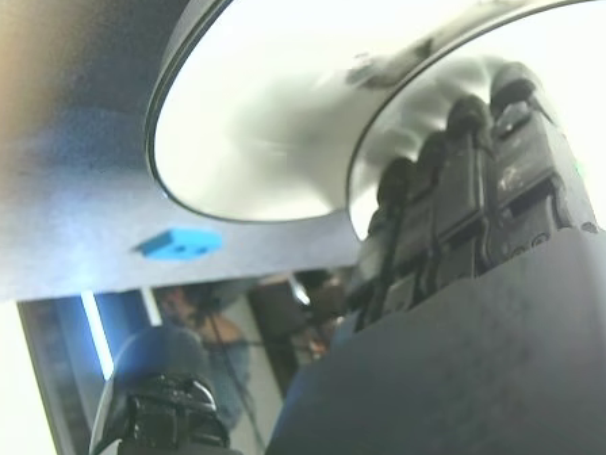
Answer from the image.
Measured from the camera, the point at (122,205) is 8 inches away.
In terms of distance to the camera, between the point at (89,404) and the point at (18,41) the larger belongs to the point at (89,404).
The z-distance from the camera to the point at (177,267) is 13 inches.
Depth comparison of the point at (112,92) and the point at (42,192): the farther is the point at (42,192).
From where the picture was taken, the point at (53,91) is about 5 inches away.
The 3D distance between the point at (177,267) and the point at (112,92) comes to 9 inches.
